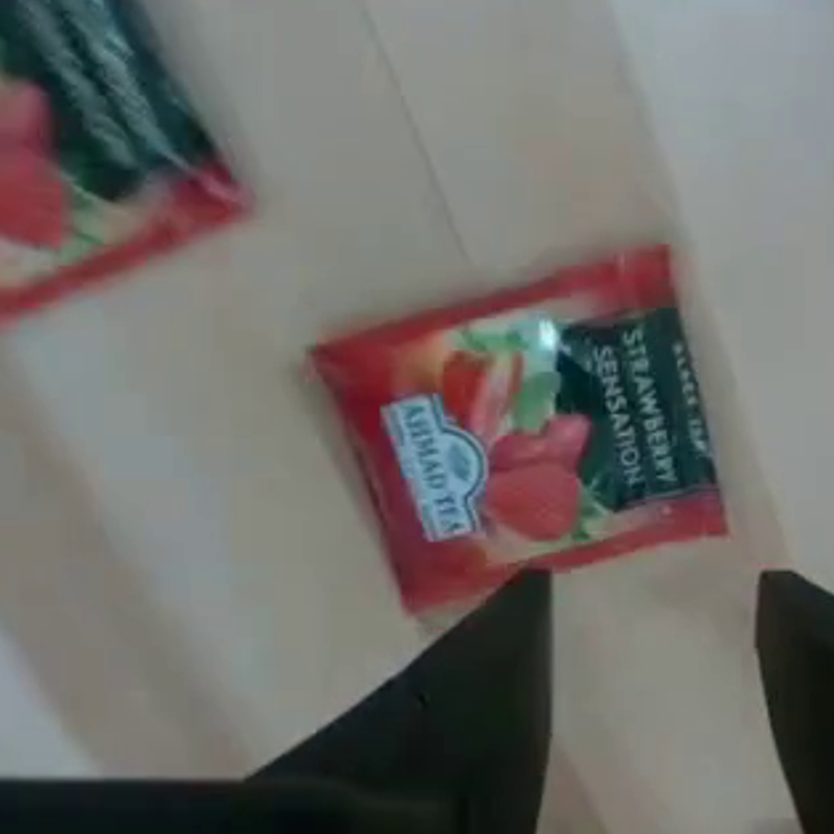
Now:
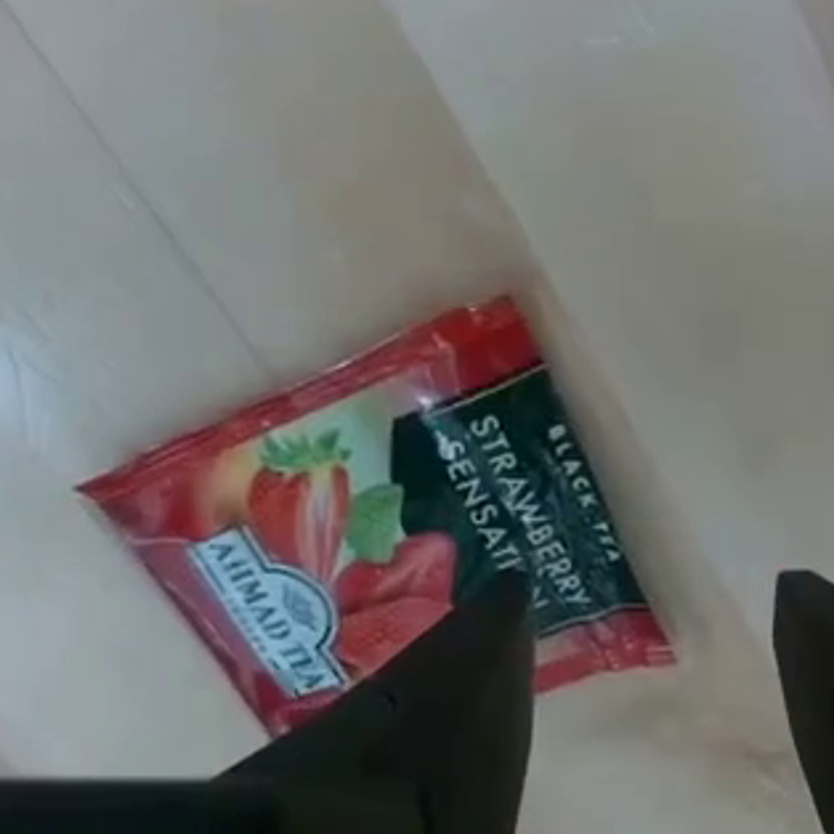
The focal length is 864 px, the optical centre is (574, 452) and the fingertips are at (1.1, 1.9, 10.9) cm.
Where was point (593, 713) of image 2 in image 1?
[658, 576]
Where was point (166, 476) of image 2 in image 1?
[379, 349]
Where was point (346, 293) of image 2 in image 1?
[544, 227]
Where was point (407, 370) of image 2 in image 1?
[582, 291]
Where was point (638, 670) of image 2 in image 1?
[700, 540]
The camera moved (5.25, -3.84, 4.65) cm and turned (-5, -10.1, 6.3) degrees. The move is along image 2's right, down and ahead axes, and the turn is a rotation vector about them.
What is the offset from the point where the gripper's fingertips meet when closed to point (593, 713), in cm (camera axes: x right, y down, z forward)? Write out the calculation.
Match in image 1: (658, 576)
Lens distortion: small
With the camera's turn undone = (658, 576) rotated by (5, 10.1, -6.3) degrees = (824, 484)
Shift in x = 824 - 593 = 231 px
Pixels from centre = 824 - 574 = 250 px
Depth = (focal length * move right - pixels from centre * move ahead) / shift = (864 * 5.25 - 250 * 4.65) / 231 = (4536 - 1162.5) / 231 = 3373.5 / 231 = 14.6 cm
Right of the camera = (x - centre x) * depth / focal length = (593 - 574) * 14.6 / 864 = 0.3 cm
Down from the camera = (y - centre y) * depth / focal length = (713 - 452) * 14.6 / 864 = 4.4 cm
From the fingertips = (right, down, depth) - fingertips = (0.3, 4.4, 14.6) - (1.1, 1.9, 10.9) = (-0.8, 2.5, 3.7) cm
If I closed now, would that point be between the fingertips? no
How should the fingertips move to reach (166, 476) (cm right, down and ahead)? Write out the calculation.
Match in image 1: (379, 349)
Lens distortion: small
With the camera's turn undone = (379, 349) rotated by (5, 10.1, -6.3) degrees = (519, 289)
Shift in x = 519 - 166 = 353 px
Pixels from centre = 519 - 574 = -55 px
Depth = (focal length * move right - pixels from centre * move ahead) / shift = (864 * 5.25 - (-55) * 4.65) / 353 = (4536 - (-255.75)) / 353 = 4791.75 / 353 = 13.6 cm
Right of the camera = (x - centre x) * depth / focal length = (166 - 574) * 13.6 / 864 = -6.4 cm
Down from the camera = (y - centre y) * depth / focal length = (476 - 452) * 13.6 / 864 = 0.4 cm
From the fingertips = (right, down, depth) - fingertips = (-6.4, 0.4, 13.6) - (1.1, 1.9, 10.9) = (-7.5, -1.5, 2.7) cm
If I closed now, would that point be between the fingertips? no
